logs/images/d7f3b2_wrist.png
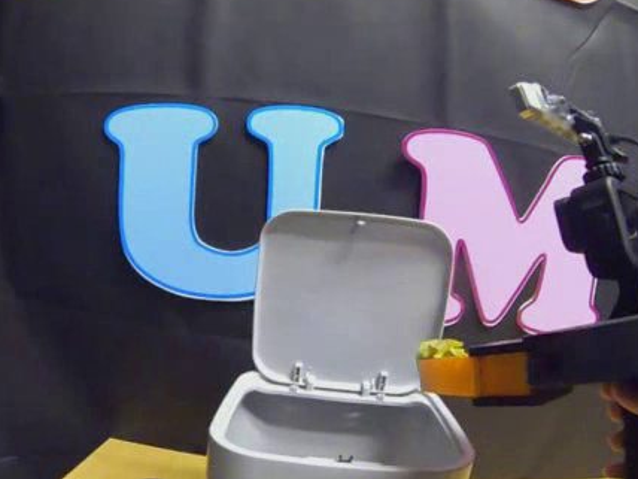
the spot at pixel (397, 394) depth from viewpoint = 19 inches
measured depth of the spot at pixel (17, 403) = 27 inches
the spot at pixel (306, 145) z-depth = 25 inches
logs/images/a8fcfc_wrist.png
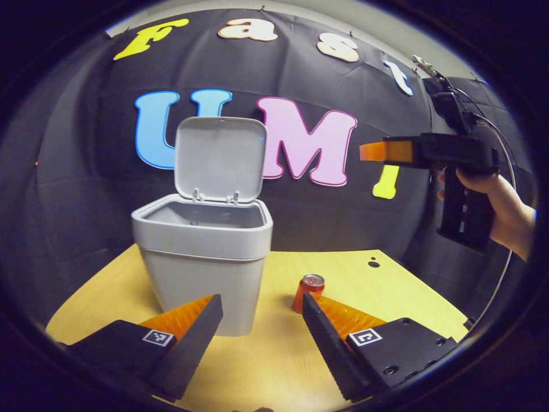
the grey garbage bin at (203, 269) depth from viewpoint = 9 inches
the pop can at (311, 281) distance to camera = 15 inches
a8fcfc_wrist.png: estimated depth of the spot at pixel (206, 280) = 9 inches
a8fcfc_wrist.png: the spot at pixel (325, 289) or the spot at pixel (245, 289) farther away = the spot at pixel (325, 289)
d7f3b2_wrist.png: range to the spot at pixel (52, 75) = 24 inches
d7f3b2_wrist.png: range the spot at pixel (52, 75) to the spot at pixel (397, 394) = 27 inches
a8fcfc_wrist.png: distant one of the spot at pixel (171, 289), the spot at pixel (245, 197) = the spot at pixel (245, 197)
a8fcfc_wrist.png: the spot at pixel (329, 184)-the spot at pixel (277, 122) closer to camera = the spot at pixel (277, 122)
